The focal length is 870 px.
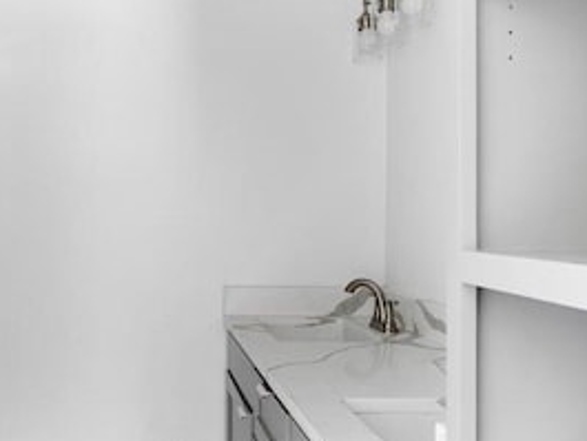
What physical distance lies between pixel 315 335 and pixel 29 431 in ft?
3.57

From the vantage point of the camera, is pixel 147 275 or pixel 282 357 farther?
pixel 147 275

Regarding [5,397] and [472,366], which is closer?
[472,366]

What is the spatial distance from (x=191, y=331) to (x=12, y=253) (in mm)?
716

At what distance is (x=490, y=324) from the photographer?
1.15 metres

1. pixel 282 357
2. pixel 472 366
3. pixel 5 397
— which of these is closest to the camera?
pixel 472 366

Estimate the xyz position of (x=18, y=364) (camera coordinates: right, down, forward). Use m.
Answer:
(-1.00, 0.53, 3.05)

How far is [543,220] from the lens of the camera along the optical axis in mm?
1183

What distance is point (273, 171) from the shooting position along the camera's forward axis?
127 inches

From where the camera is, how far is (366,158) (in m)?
3.29

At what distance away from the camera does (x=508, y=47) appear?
1.17 m

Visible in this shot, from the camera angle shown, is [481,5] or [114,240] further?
[114,240]

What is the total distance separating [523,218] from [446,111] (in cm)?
163

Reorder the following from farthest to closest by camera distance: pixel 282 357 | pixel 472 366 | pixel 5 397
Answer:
pixel 5 397 → pixel 282 357 → pixel 472 366

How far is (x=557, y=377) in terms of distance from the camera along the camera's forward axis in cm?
116

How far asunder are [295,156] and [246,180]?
20cm

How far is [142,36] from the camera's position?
10.2 ft

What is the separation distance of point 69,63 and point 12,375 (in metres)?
1.16

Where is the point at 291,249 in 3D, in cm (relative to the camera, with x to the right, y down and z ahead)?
(-2, 11, 324)

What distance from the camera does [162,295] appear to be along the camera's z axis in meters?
3.15

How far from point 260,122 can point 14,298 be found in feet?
3.63

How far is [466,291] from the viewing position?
1.14 m

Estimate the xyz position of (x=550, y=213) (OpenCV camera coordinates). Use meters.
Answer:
(0.32, -0.01, 1.18)
